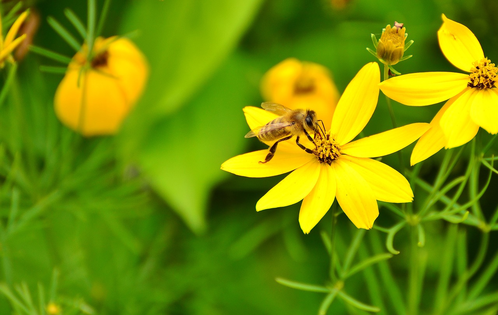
**Depth estimate for the yellow flower at (334, 161), please. In m, please. A rough figure will do. Tell me briefly.**
Estimated at 0.15 m.

**What's the camera depth reading for the yellow petal at (270, 167)? In m, please. A rough figure will do. Tell me briefly.**
Estimated at 0.15 m.

**What's the span of the yellow petal at (270, 167) along its longest direction? In m, please. A rough figure will do. Answer in a sentence.**
I'd say 0.02 m.

